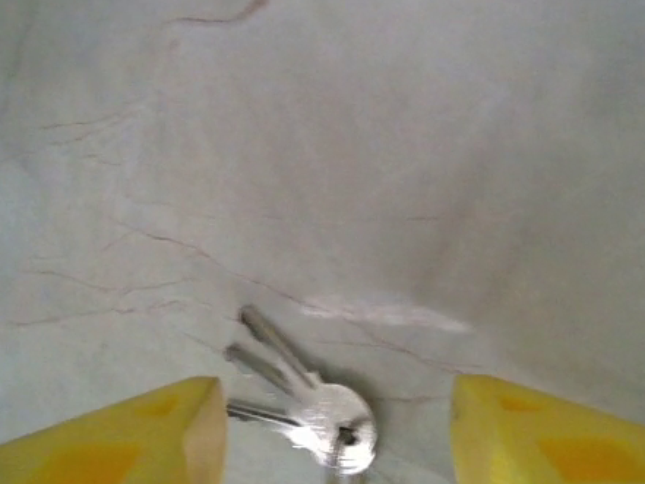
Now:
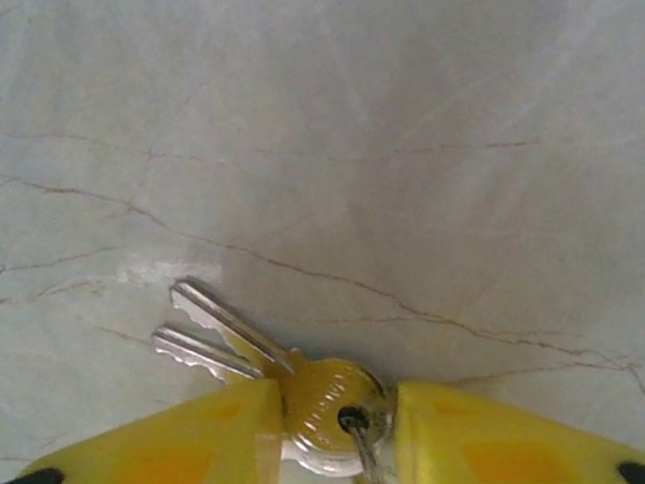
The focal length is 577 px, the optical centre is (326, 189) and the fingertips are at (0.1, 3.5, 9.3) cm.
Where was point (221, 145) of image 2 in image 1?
[247, 212]
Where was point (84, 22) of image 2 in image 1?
[170, 132]
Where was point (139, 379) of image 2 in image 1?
[211, 374]
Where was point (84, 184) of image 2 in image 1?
[173, 235]
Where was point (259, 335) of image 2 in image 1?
[293, 355]
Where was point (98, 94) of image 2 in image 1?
[179, 177]
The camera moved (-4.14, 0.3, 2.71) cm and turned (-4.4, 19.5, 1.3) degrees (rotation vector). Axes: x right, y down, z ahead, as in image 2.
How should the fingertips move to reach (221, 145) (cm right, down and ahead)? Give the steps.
Match in image 1: (247, 212)
Lens distortion: small
Without the rotation = (247, 212) rotated by (4.4, -19.5, -1.3) degrees = (28, 172)
Disparity in x = 28 − 221 = -193 px
Pixels from centre = 28 − 326 = -298 px
Depth = (focal length × move right − pixels from centre × move ahead) / disparity = (577 × (-4.14) − (-298) × 2.71) / (-193) = (-2388.78 − (-807.58)) / (-193) = -1581.2 / (-193) = 8.2 cm
Right of the camera = (x − centre x) × depth / focal length = (221 − 326) × 8.2 / 577 = -1.5 cm
Down from the camera = (y − centre y) × depth / focal length = (145 − 189) × 8.2 / 577 = -0.6 cm
From the fingertips = (right, down, depth) − fingertips = (-1.5, -0.6, 8.2) − (0.1, 3.5, 9.3) = (-1.6, -4.1, -1.1) cm
Between the fingers? no
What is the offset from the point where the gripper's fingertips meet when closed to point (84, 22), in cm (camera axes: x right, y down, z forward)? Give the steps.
Match in image 1: (170, 132)
Lens distortion: small
Without the rotation = (170, 132) rotated by (4.4, -19.5, -1.3) degrees = (-78, 79)
Disparity in x = -78 − 84 = -162 px
Pixels from centre = -78 − 326 = -404 px
Depth = (focal length × move right − pixels from centre × move ahead) / disparity = (577 × (-4.14) − (-404) × 2.71) / (-162) = (-2388.78 − (-1094.84)) / (-162) = -1293.94 / (-162) = 8.0 cm
Right of the camera = (x − centre x) × depth / focal length = (84 − 326) × 8.0 / 577 = -3.4 cm
Down from the camera = (y − centre y) × depth / focal length = (22 − 189) × 8.0 / 577 = -2.3 cm
From the fingertips = (right, down, depth) − fingertips = (-3.4, -2.3, 8.0) − (0.1, 3.5, 9.3) = (-3.5, -5.8, -1.3) cm
Between the fingers? no
